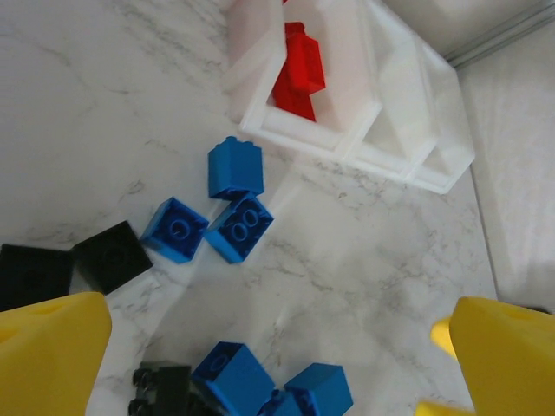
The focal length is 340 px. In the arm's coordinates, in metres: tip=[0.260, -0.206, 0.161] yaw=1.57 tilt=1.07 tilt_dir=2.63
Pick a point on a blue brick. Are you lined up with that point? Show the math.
Blue brick: at (176, 229)
Going straight down, the gripper lands at: (113, 319)
Offset right in the image ~ 0.024 m
Offset up in the image ~ 0.057 m
Image right, in the arm's axes = (cos(yaw), sin(yaw)) = (cos(1.57), sin(1.57)) = (0.001, 1.000)
Image up, in the arm's axes = (-sin(yaw), cos(yaw)) = (-1.000, 0.001)
Move = offset right * image right + offset up * image up = 0.024 * (0.001, 1.000) + 0.057 * (-1.000, 0.001) = (-0.057, 0.024) m
Goal = tip + move = (0.260, -0.206) + (-0.057, 0.024) = (0.203, -0.182) m
Distance to move = sqrt((-0.057)**2 + 0.024**2) = 0.062 m
Lined up (within 0.02 m)? 0.062 >= 0.02, so no
